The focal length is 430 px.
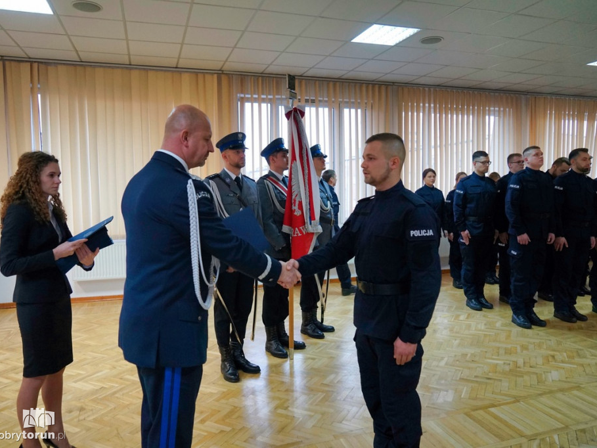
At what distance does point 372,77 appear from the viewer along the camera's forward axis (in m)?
6.43

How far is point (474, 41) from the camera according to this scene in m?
4.93

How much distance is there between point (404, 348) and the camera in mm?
1711

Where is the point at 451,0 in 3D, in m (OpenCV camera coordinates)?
(1.36, -1.98, 3.84)

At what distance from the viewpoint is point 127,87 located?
559cm

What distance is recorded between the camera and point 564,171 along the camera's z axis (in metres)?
5.25

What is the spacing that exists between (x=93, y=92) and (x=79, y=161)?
0.89m

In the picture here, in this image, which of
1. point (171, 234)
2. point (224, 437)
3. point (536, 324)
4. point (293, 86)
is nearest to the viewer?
point (171, 234)

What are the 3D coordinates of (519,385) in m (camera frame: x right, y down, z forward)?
(1.51, 1.11, 2.96)

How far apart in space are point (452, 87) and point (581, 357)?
4918 millimetres

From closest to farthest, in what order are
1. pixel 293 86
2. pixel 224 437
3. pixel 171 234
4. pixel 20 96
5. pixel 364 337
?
1. pixel 171 234
2. pixel 364 337
3. pixel 224 437
4. pixel 293 86
5. pixel 20 96

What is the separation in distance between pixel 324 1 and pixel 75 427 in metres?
3.72

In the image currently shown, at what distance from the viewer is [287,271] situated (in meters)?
1.96

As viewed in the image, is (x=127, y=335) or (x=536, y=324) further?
(x=536, y=324)

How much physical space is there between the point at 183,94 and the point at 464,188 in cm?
380

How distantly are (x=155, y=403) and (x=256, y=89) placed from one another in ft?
17.2

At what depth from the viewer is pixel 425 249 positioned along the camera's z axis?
170 cm

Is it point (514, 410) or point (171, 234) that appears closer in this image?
point (171, 234)

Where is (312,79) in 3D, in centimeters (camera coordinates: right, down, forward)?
(20, -214, 637)

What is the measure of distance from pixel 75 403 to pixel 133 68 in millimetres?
4283

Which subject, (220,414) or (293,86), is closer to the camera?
(220,414)

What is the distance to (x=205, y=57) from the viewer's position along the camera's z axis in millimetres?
5318

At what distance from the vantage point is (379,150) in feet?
6.15
